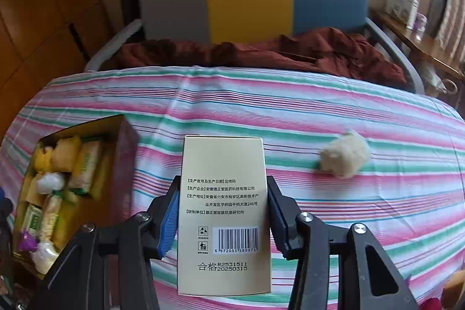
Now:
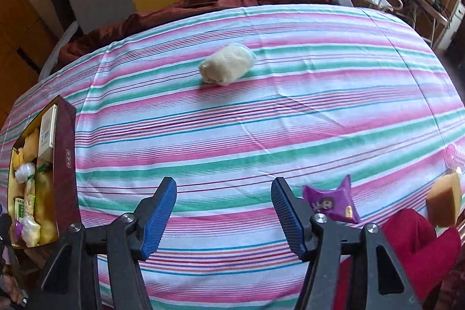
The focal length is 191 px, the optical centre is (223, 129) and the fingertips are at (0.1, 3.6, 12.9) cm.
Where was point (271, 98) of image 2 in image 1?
[373, 199]
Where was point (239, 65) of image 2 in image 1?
[360, 162]
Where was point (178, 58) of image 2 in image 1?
[288, 124]
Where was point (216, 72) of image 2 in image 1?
[341, 166]
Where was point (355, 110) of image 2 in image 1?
[423, 216]
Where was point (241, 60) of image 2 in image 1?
[363, 157]
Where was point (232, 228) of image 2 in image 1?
out of view
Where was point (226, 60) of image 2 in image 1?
[354, 155]
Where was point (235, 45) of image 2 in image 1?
[356, 136]
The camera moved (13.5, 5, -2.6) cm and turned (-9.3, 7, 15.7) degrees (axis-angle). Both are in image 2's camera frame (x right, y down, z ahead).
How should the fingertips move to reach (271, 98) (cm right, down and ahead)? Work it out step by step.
Match in image 1: (373, 199)
Lens distortion: too large to triangulate
Depth by eye ~ 25.5 cm
Right of the camera ~ 6.7 cm
Down from the camera ~ -4.2 cm
Offset = (right, down, depth) - fingertips = (6.7, -4.2, 25.5) - (0.1, 3.6, 12.9) = (6.6, -7.8, 12.6) cm
Would the fingertips close on that exact spot? no
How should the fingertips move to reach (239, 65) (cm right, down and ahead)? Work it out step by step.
Match in image 1: (360, 162)
Lens distortion: too large to triangulate
Depth by eye ~ 24.8 cm
Right of the camera ~ 2.1 cm
Down from the camera ~ -8.6 cm
Offset = (right, down, depth) - fingertips = (2.1, -8.6, 24.8) - (0.1, 3.6, 12.9) = (2.0, -12.2, 11.9) cm
Would the fingertips close on that exact spot? no
